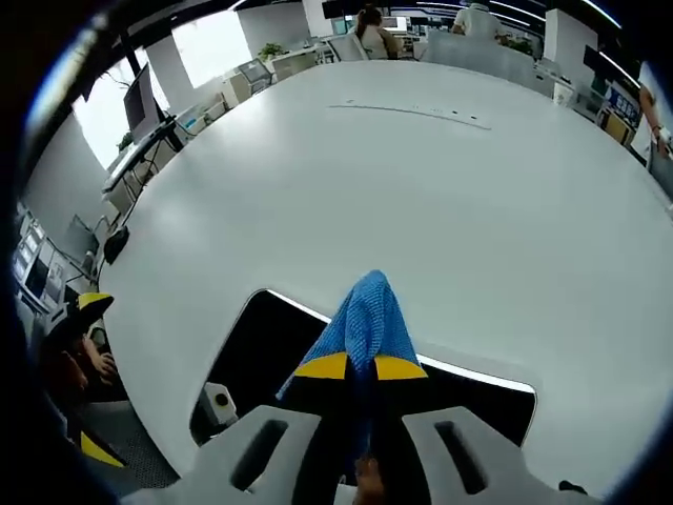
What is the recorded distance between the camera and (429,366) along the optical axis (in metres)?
0.117

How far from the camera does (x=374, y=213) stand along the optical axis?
0.630 ft

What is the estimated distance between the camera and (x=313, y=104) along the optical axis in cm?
38.6

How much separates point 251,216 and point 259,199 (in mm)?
26

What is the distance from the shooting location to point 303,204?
21.3 centimetres

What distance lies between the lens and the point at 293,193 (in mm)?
226

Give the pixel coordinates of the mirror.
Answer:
[256,352]

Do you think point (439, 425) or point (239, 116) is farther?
point (239, 116)

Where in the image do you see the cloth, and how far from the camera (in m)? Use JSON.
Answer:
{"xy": [367, 316], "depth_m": 0.105}

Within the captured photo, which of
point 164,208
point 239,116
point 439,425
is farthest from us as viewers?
point 239,116

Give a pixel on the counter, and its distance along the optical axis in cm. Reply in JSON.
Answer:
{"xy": [421, 200], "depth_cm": 19.2}

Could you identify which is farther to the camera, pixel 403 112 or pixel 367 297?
pixel 403 112

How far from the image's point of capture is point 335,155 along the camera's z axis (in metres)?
0.253

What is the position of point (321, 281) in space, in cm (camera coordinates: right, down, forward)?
(-2.1, 1.9, 16.5)

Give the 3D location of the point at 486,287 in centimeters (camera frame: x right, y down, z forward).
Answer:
(10.1, 2.3, 14.0)

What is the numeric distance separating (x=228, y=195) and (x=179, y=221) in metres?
0.096

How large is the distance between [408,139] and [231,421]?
1.145ft

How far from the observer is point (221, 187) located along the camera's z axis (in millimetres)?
267

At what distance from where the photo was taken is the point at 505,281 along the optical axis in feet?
0.455
